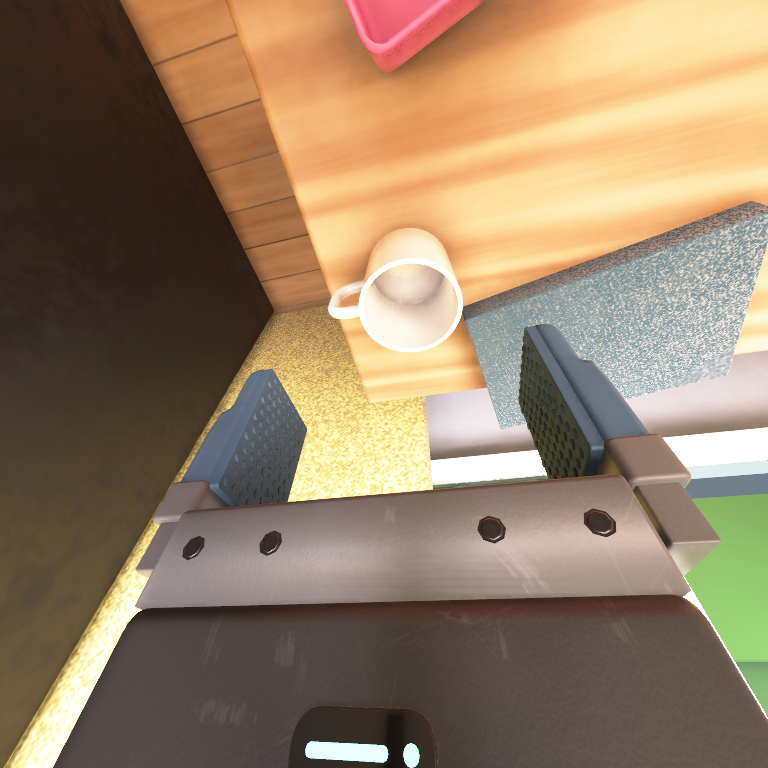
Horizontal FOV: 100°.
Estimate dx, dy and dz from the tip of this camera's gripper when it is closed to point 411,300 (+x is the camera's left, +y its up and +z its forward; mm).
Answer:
(-25, 95, 232)

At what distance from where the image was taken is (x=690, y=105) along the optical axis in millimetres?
251

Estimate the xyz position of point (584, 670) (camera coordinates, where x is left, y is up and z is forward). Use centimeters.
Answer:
(-2.6, -3.7, 4.1)

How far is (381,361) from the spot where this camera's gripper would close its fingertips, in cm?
30.1

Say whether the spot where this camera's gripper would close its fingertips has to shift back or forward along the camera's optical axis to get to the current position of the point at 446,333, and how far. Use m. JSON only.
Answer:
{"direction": "forward", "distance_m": 0.162}

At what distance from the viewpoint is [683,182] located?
0.934ft

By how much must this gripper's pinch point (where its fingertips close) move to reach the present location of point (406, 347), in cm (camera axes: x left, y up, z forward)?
(-1.5, 3.6, 17.7)

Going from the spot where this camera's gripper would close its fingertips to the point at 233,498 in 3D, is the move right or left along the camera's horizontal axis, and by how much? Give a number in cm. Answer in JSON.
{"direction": "left", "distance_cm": 5.0}

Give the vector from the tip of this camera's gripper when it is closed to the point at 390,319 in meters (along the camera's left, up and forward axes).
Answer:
(-0.001, 0.068, 0.206)

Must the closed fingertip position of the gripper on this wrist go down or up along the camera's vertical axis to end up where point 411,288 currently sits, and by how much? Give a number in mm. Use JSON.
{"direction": "up", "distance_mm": 106}

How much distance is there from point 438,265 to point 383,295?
118 millimetres

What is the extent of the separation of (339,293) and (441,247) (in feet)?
0.358

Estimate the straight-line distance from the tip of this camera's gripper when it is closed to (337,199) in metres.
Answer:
0.251

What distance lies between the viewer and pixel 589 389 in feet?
0.273

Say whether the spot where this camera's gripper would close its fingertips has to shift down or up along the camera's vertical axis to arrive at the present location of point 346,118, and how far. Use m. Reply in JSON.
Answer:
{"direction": "up", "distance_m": 0.220}

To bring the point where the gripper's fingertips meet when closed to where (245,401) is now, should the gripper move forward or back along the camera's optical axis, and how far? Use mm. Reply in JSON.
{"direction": "back", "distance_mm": 18}

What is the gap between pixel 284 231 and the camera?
1010 millimetres

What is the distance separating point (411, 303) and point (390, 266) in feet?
0.382

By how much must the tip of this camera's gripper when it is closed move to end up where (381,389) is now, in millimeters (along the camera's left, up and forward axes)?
(10, -7, 334)

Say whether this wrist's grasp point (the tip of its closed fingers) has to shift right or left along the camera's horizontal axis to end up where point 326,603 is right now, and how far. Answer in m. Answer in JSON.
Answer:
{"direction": "left", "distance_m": 0.016}
